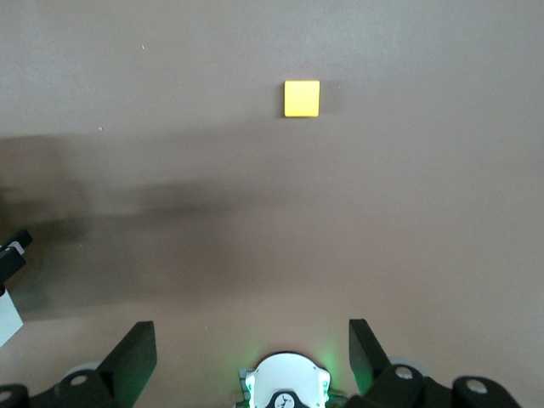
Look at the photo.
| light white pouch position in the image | no light white pouch in this image |
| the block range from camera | 0.486 m |
